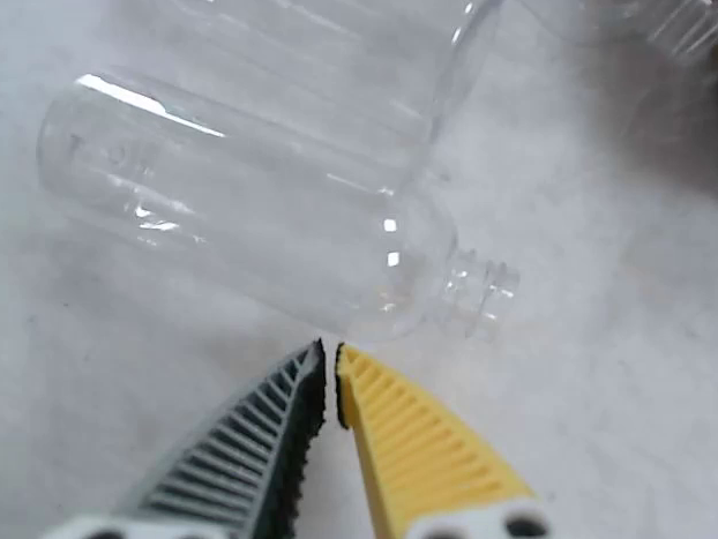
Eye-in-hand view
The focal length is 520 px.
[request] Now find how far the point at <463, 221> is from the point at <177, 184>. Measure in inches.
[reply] 3 in
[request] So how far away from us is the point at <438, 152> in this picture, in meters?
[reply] 0.14 m
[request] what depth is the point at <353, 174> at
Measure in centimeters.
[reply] 15 cm
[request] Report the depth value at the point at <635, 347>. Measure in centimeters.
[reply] 14 cm
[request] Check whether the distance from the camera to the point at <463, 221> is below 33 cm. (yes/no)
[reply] yes
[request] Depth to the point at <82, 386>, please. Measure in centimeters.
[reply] 15 cm
